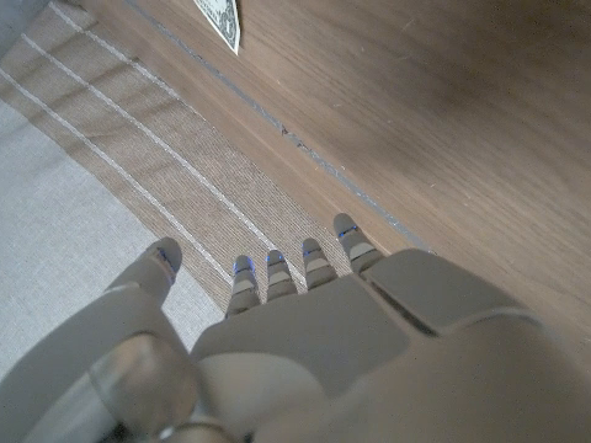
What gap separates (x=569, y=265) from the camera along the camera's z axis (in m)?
0.160

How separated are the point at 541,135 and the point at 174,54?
0.436 meters

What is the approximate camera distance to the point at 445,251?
24.8 centimetres

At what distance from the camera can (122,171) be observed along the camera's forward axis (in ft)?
1.980

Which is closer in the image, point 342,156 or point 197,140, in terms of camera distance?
point 342,156

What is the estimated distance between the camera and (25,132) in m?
0.621

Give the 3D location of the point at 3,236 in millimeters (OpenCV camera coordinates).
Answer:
(-721, 35, 598)

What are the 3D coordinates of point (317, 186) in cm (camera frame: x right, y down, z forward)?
(2.6, -4.2, 37.2)

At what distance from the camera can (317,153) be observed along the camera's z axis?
0.287 meters

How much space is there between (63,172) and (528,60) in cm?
80.9

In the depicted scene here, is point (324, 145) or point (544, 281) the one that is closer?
point (544, 281)

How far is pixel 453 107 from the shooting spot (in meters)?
0.135

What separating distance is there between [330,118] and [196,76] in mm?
280

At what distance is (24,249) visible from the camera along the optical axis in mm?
593

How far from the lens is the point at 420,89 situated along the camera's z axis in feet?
0.459

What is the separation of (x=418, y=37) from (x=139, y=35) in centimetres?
50.9

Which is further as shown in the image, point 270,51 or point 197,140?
point 197,140

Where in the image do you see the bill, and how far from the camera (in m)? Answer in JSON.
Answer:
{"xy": [223, 19], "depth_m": 0.217}
